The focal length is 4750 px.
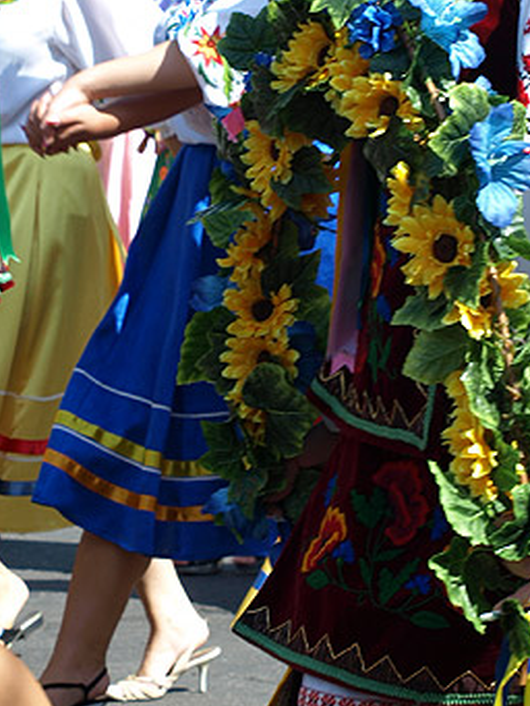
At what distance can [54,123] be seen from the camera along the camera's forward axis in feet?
29.7

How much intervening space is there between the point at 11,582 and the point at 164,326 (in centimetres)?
215

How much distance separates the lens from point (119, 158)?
17.3m

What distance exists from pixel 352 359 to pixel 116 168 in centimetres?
1157

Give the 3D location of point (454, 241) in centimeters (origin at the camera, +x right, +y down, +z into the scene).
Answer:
(21, -12, 527)

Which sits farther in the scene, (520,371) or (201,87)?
(201,87)

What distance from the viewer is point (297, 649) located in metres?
5.65

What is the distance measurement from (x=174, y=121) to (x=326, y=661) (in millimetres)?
5102

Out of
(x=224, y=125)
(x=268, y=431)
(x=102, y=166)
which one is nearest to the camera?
(x=268, y=431)

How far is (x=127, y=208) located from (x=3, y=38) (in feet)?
17.9

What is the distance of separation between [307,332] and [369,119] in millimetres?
832

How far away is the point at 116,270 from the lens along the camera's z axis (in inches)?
503

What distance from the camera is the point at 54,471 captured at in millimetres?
10511

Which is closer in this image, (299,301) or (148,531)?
(299,301)

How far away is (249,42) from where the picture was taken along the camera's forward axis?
589 cm

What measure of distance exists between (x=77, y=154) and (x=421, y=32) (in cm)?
742

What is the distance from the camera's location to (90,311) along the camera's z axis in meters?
12.5

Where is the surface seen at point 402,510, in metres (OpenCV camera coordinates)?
(0.16, 0.18, 5.50)

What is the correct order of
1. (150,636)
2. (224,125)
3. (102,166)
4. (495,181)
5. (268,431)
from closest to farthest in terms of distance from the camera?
(495,181)
(268,431)
(224,125)
(150,636)
(102,166)

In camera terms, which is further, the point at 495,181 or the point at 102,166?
the point at 102,166

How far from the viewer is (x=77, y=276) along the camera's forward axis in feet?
41.0

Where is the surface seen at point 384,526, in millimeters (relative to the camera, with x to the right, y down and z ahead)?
(139, 202, 5534)

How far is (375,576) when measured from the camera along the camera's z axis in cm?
552
